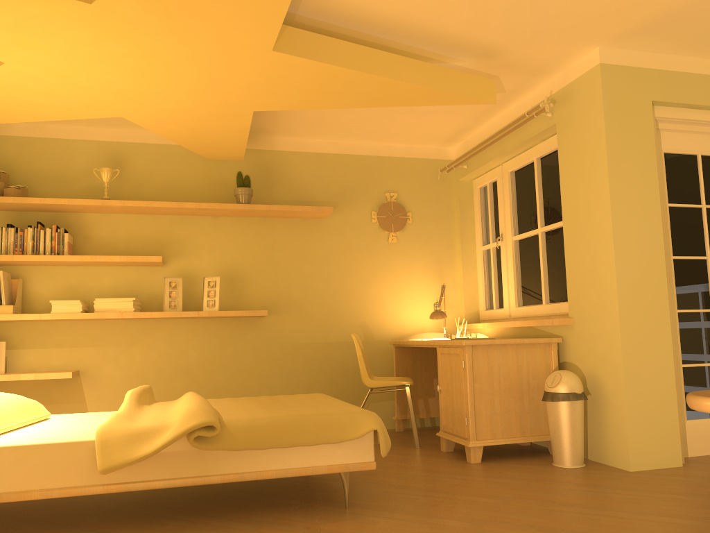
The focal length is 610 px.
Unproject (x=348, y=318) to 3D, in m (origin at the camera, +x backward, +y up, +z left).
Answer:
(-5.05, -0.43, 0.05)

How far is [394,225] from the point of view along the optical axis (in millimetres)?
5235

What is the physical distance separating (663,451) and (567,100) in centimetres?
215

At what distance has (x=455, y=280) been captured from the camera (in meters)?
5.35

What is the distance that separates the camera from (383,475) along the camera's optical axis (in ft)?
11.1

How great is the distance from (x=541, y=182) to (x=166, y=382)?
3135 mm

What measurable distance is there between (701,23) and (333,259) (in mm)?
2973

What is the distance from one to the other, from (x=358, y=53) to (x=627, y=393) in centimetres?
234

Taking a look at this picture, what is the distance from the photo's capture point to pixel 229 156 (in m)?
4.69

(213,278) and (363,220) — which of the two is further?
(363,220)

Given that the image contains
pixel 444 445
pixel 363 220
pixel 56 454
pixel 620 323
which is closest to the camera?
pixel 56 454

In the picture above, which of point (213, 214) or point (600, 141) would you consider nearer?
point (600, 141)

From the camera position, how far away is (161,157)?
15.7ft

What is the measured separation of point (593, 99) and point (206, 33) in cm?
224

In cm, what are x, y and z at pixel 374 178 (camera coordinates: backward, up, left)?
(-526, 76, -16)

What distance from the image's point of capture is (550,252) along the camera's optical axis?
4.31 meters

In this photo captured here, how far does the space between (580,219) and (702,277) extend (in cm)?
88

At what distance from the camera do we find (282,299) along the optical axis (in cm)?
492

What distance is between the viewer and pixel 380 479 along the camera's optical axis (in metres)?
3.30

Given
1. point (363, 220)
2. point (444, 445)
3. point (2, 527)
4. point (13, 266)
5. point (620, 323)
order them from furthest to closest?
point (363, 220)
point (13, 266)
point (444, 445)
point (620, 323)
point (2, 527)

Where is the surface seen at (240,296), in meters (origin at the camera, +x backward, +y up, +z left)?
(-4.84, -0.24, 0.90)

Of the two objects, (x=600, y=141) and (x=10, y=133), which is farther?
(x=10, y=133)

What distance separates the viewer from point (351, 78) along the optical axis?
3331 millimetres
